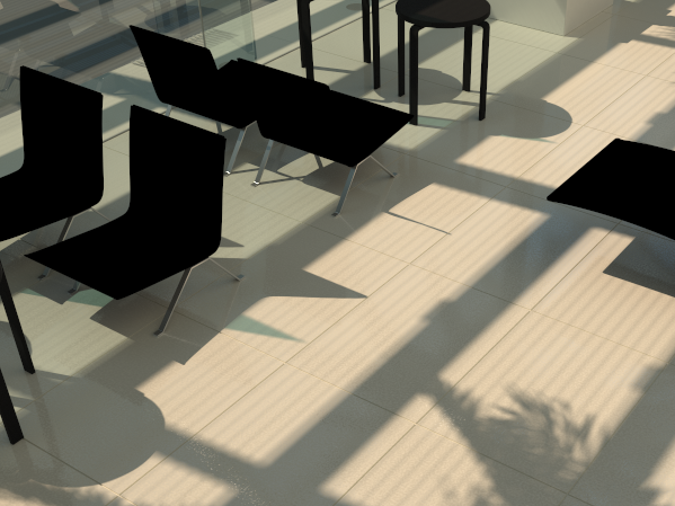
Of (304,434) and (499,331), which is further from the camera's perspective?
(499,331)

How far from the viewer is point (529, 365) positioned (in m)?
4.99

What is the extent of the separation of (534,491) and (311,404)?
120cm

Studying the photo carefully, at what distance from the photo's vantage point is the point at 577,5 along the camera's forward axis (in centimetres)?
882

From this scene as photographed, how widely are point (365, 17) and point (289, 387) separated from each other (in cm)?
416

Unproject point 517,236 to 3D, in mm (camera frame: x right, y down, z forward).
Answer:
(1117, -104, 6061)

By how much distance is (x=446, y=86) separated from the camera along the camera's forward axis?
314 inches

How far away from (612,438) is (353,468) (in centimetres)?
124

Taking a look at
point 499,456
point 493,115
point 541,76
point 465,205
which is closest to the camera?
point 499,456

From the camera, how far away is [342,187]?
6.65 metres

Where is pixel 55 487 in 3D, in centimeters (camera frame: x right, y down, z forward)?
(-125, 105, 443)

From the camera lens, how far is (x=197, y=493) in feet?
14.3

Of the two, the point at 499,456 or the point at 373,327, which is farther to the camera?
the point at 373,327

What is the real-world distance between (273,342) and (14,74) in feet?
8.70

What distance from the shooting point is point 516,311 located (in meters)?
5.40

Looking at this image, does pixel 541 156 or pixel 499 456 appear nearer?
pixel 499 456

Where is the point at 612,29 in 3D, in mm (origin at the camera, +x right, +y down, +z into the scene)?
(2473, -1993, 8912)

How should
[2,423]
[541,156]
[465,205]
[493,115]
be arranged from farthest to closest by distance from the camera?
[493,115], [541,156], [465,205], [2,423]

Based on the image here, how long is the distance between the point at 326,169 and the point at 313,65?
180 centimetres

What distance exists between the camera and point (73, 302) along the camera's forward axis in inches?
222

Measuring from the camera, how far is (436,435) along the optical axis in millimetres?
4590

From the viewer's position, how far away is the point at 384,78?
813cm

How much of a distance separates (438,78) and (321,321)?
3365 mm
